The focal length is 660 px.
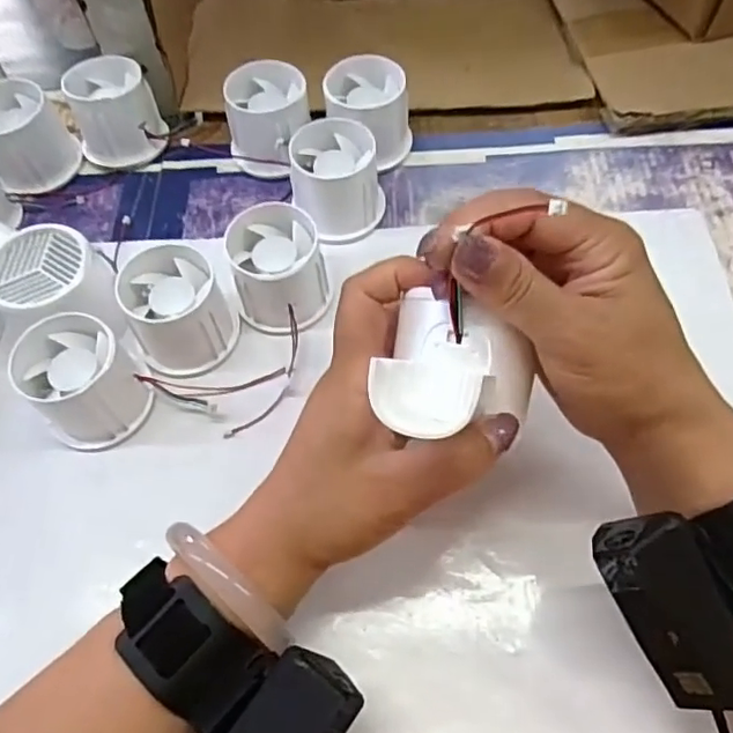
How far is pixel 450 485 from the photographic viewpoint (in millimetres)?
232

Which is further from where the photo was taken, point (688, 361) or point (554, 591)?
point (554, 591)

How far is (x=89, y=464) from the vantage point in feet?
1.277

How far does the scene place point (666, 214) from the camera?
0.408 metres

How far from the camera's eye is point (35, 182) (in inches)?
16.83

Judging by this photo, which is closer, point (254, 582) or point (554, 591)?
point (254, 582)

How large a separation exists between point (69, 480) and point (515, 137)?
0.357m

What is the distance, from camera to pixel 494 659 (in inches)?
11.54

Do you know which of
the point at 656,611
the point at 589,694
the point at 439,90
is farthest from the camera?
the point at 439,90

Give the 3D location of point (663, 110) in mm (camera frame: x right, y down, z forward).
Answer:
(192, -166, 426)

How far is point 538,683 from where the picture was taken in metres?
0.287

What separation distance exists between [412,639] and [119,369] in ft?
0.627

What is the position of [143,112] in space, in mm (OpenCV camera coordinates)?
(-146, -166, 431)

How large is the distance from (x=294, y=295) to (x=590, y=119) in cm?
24.4

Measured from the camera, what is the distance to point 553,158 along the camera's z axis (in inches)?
17.04

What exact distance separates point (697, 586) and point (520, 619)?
92 millimetres

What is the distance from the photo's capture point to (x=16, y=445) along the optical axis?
0.370 m

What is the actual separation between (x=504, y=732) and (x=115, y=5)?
1.483 ft

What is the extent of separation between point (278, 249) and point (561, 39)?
295 millimetres

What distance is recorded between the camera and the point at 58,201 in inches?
17.09

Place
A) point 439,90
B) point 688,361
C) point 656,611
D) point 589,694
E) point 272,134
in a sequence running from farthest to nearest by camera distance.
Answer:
point 439,90, point 272,134, point 589,694, point 688,361, point 656,611

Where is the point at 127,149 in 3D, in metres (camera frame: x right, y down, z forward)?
(-0.158, -0.143, 0.434)

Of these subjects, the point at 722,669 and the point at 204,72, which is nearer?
the point at 722,669
